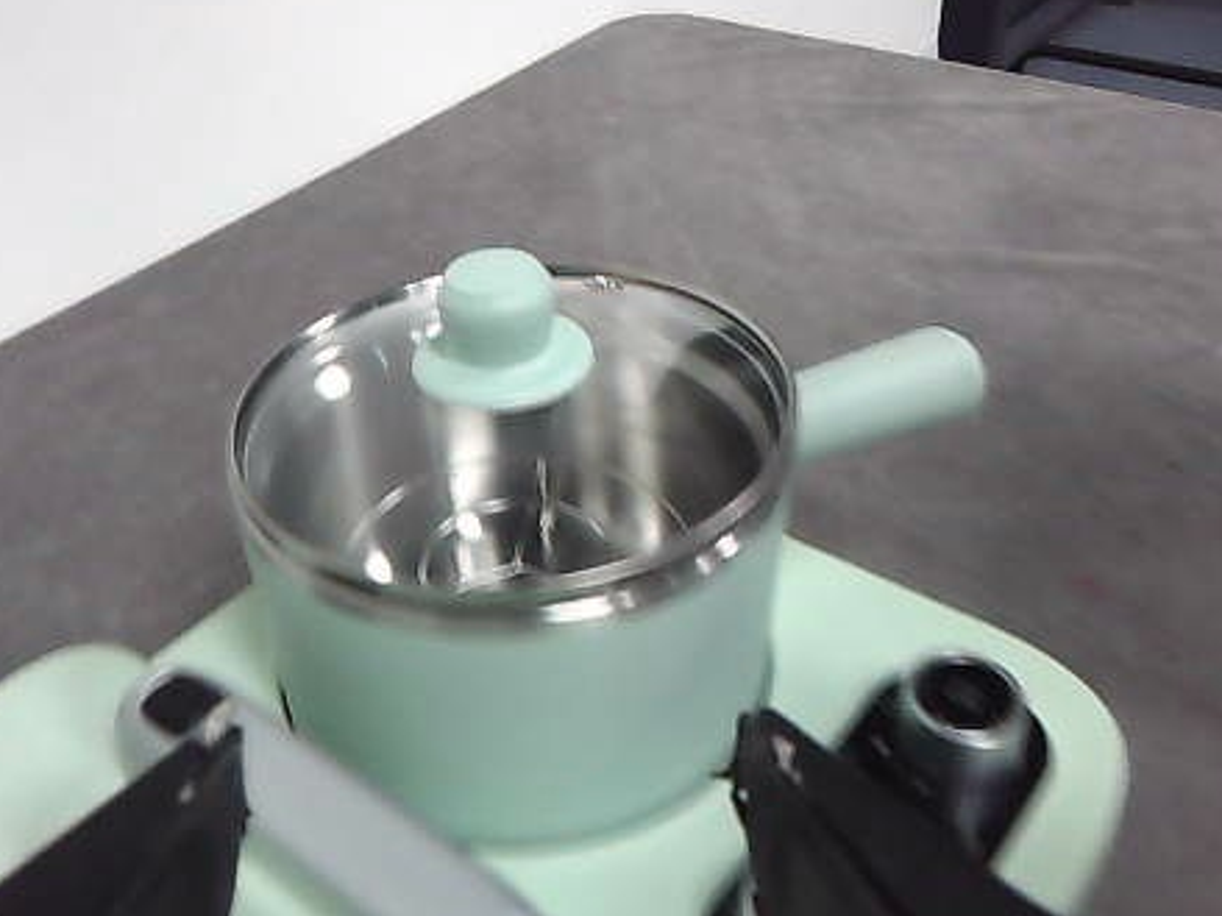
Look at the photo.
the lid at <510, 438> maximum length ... 154 millimeters
